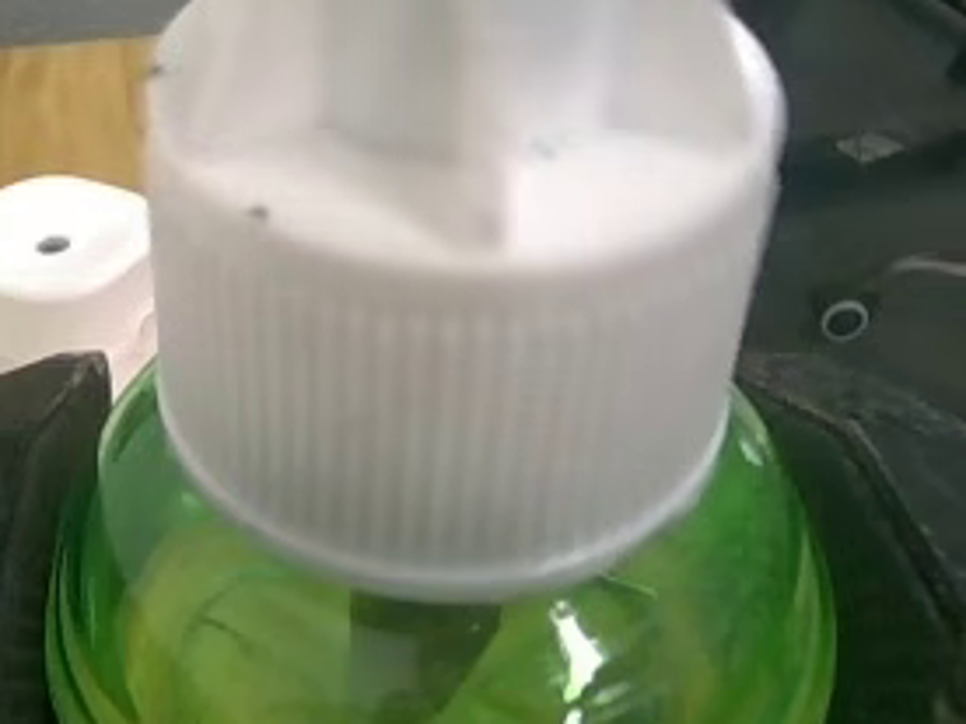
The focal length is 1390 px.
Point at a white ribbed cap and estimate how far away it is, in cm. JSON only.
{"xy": [470, 120], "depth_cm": 5.4}
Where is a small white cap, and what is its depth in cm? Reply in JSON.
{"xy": [33, 278], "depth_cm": 34.3}
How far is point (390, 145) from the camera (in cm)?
5.5
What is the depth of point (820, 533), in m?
0.07
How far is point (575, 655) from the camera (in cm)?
6.3
